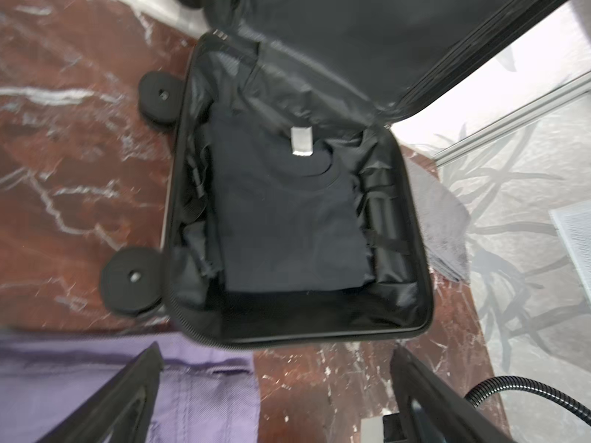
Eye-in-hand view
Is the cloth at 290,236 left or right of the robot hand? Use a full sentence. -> To reach the cloth at 290,236, the hand has to go right.
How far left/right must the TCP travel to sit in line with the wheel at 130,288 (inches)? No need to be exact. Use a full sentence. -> The TCP must translate sideways to align with the wheel at 130,288, by 5 inches left.
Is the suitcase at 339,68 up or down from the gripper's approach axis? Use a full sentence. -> In gripper coordinates, the vertical direction toward the suitcase at 339,68 is up.
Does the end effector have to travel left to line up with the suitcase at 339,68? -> no
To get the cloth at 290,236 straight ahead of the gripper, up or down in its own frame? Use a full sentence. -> For pointing at the cloth at 290,236, the required vertical shift in the gripper's own frame is down.
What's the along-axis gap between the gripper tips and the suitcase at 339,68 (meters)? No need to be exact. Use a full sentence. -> The gripper's remaining advance to be level with the suitcase at 339,68 is 0.37 meters.
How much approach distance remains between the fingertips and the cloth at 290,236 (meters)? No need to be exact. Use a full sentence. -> In the gripper's forward direction, the gap from the tips to the cloth at 290,236 measures 0.22 meters.
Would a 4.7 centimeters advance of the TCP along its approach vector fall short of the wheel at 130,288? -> yes
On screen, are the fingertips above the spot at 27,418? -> Yes.
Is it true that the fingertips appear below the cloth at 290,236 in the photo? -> Yes.
